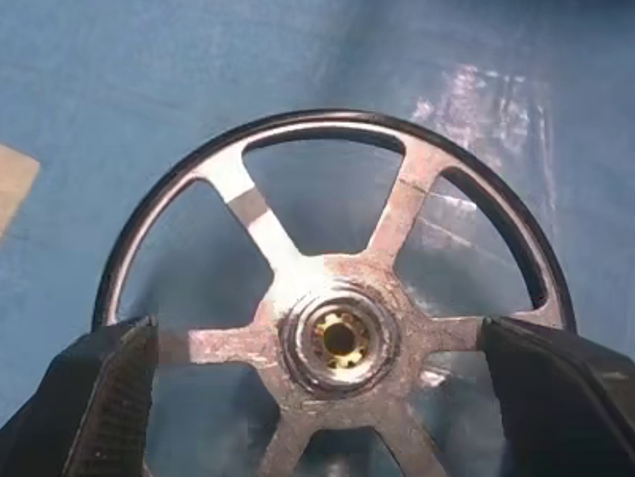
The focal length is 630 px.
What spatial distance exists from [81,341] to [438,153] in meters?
0.065

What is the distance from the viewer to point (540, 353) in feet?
0.285

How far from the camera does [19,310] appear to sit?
14.2cm

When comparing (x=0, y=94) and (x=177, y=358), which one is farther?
(x=0, y=94)

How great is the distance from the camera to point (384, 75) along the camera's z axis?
0.170m

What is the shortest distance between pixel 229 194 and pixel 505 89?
9.4cm

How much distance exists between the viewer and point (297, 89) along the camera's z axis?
168 mm

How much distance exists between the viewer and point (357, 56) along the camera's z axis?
172 millimetres

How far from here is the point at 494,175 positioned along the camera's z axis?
11.2cm

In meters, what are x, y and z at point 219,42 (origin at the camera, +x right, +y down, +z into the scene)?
(-0.027, -0.054, 0.174)

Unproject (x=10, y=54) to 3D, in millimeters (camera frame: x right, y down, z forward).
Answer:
(-88, -53, 173)

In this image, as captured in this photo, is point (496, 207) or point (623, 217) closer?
point (496, 207)

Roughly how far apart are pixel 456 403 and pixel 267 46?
10.5 centimetres

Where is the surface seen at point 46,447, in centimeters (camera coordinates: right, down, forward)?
(-2.9, 2.3, 6.4)

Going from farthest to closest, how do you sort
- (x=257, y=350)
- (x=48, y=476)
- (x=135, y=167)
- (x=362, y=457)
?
(x=135, y=167) > (x=362, y=457) > (x=257, y=350) > (x=48, y=476)

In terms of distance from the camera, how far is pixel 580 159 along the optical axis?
0.535 ft

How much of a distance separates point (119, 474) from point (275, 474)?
0.030m

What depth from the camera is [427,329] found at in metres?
0.103

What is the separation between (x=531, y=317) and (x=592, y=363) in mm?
30

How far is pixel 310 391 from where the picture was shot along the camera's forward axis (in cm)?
10.0

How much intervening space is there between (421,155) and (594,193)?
7.1 cm

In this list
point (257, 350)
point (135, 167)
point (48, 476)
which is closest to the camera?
point (48, 476)

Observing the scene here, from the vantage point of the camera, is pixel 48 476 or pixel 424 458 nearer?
pixel 48 476
